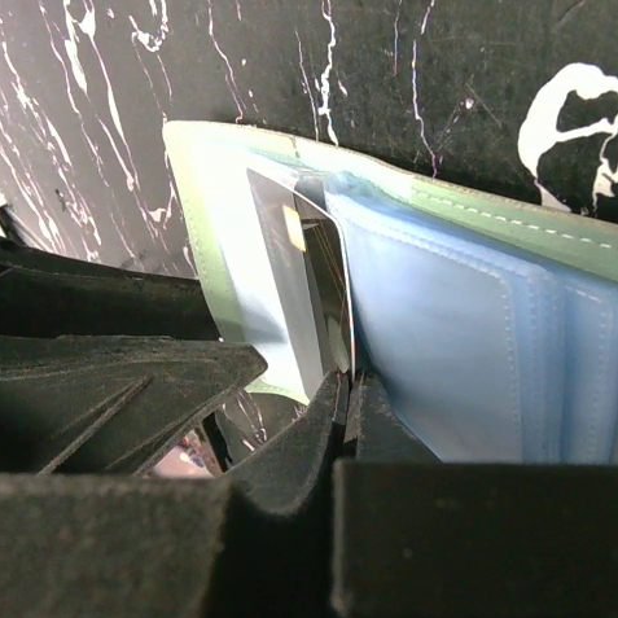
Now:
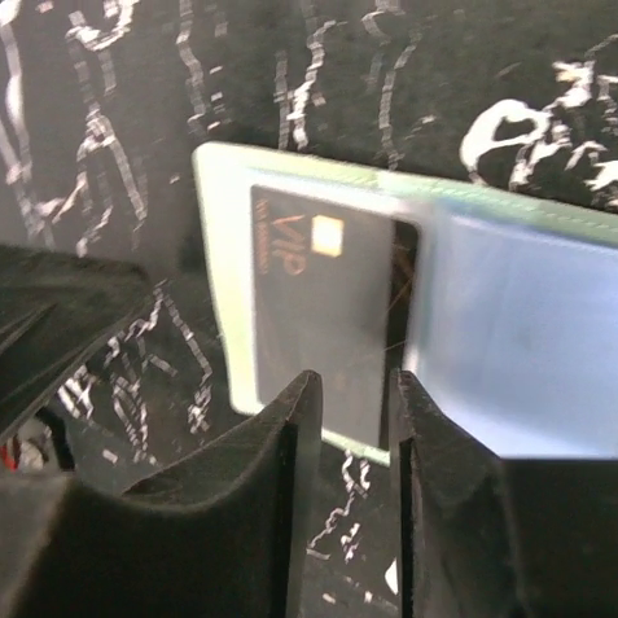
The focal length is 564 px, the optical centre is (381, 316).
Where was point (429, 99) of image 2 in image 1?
[465, 74]
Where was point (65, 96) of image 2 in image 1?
[143, 105]
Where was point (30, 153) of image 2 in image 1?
[134, 163]
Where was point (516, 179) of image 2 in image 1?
[600, 189]
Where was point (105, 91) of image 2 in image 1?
[169, 96]
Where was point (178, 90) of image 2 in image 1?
[219, 89]
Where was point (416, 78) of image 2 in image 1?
[444, 45]
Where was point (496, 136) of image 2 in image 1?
[564, 123]
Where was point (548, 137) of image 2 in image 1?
out of view
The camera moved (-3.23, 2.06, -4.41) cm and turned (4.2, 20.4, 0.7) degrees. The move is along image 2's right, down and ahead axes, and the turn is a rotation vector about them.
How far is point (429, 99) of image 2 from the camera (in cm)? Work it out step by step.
Match in image 1: (465, 74)
Lens distortion: small
With the camera's turn undone = (465, 74) rotated by (-4.2, -20.4, -0.7) degrees = (260, 120)
Disparity in x = 260 - 429 = -169 px
Pixels from centre = 260 - 381 = -121 px
Depth = (focal length × move right - pixels from centre × move ahead) / disparity = (564 × (-3.23) - (-121) × (-4.41)) / (-169) = (-1821.72 - 533.61) / (-169) = -2355.33 / (-169) = 13.9 cm
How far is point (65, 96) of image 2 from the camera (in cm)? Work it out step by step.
Match in image 1: (143, 105)
Lens distortion: small
With the camera's turn undone = (143, 105) rotated by (-4.2, -20.4, -0.7) degrees = (-141, 108)
Disparity in x = -141 - 65 = -206 px
Pixels from centre = -141 - 381 = -522 px
Depth = (focal length × move right - pixels from centre × move ahead) / disparity = (564 × (-3.23) - (-522) × (-4.41)) / (-206) = (-1821.72 - 2302.02) / (-206) = -4123.74 / (-206) = 20.0 cm
